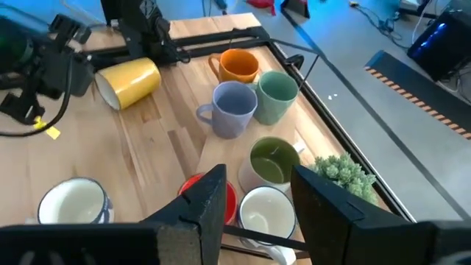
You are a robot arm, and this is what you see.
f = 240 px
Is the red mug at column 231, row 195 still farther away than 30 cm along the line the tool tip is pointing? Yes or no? no
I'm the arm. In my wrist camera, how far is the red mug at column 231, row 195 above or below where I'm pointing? down: 15.5 cm
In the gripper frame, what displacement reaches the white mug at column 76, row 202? left: 26.4 cm, down: 17.4 cm, forward: 20.6 cm
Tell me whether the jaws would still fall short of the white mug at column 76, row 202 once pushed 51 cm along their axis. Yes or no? no
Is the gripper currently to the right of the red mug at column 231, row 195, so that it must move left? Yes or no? yes
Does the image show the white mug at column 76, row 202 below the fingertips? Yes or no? yes
